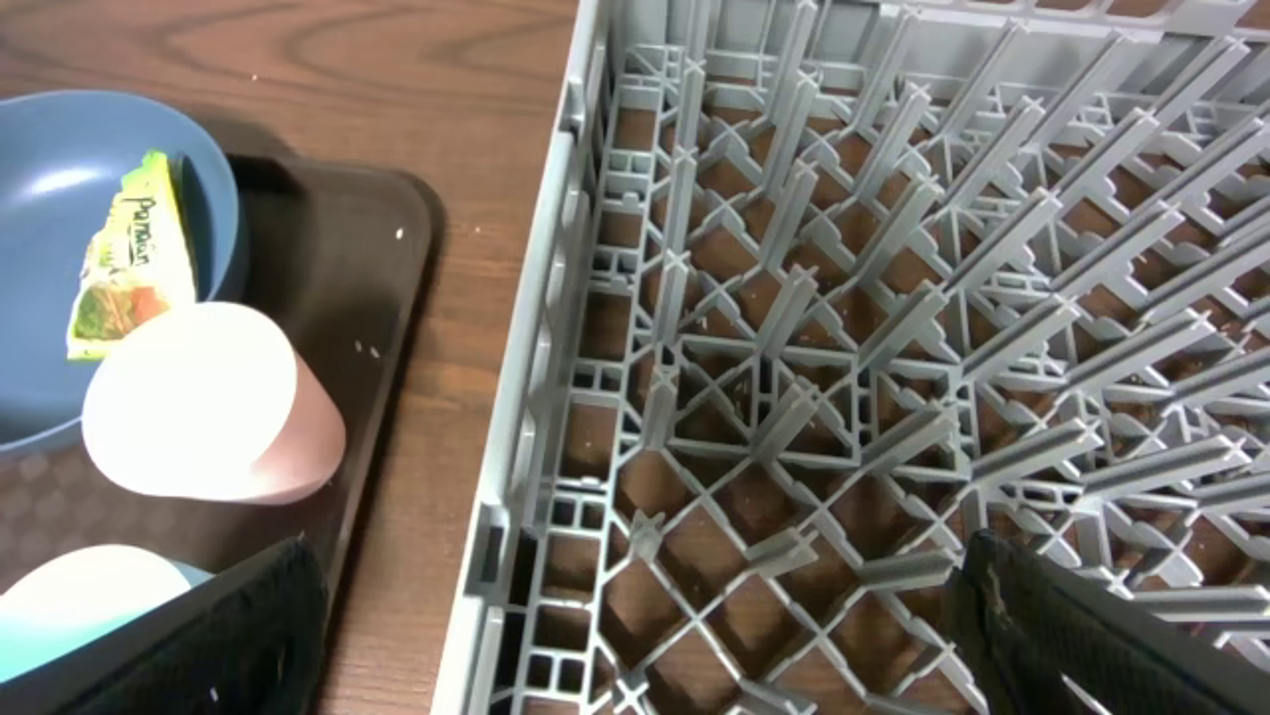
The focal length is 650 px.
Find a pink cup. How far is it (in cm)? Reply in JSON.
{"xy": [213, 426], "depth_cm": 23.5}
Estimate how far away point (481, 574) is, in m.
0.211
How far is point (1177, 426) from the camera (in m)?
0.313
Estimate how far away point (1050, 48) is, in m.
0.381
